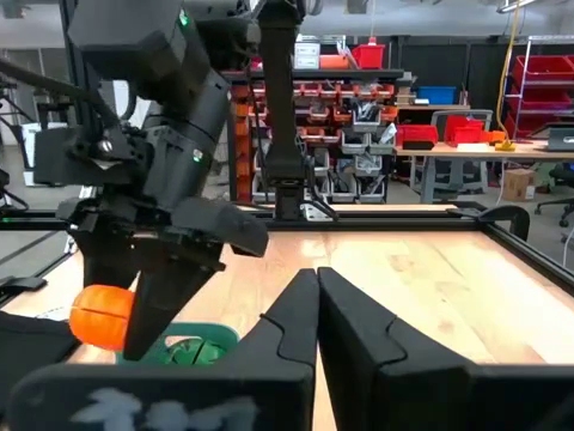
<question>What's the camera depth reading for point (x=46, y=54) in cm?</question>
<answer>That's 455 centimeters.</answer>
<question>At what distance from the camera does point (x=352, y=314) appear in cm?</question>
<answer>Around 7 centimeters.</answer>
<question>Please compare point (x=529, y=183) and point (x=336, y=20) and say which is nearer to the camera.</question>
<answer>Point (x=529, y=183), it seems.</answer>
